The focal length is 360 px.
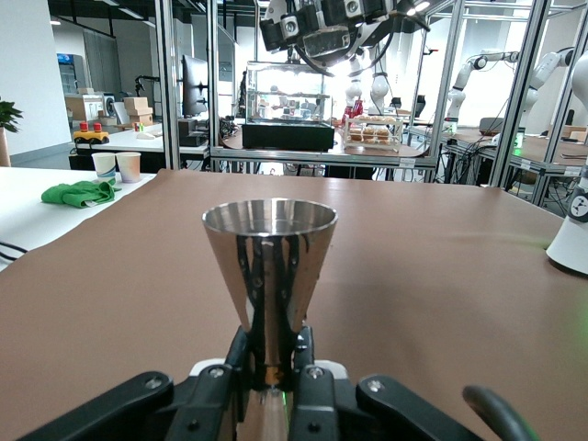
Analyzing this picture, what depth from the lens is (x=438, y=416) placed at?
0.096 meters

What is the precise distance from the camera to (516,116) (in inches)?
46.97

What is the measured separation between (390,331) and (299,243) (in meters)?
0.393

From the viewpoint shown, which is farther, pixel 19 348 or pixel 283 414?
pixel 19 348

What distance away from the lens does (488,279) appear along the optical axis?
0.605m

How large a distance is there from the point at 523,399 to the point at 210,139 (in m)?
1.713

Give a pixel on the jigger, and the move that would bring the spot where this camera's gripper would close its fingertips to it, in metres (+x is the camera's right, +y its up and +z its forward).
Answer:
[270, 266], offset (0.002, 0.049, -0.055)

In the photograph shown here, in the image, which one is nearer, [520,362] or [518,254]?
[520,362]

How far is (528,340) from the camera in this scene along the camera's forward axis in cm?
45.4

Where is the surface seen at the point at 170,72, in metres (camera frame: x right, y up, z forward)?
(-0.398, 0.481, 1.116)

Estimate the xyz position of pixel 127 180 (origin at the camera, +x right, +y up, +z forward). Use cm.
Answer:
(-53.9, 14.0, 112.8)

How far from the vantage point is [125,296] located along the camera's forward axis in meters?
0.502

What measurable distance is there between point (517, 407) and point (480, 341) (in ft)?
0.333

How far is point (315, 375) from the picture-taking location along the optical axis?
117 millimetres

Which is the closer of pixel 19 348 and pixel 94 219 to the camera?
pixel 19 348

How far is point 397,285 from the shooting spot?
1.887ft

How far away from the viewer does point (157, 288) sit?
52.5 centimetres

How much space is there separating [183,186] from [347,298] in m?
0.722
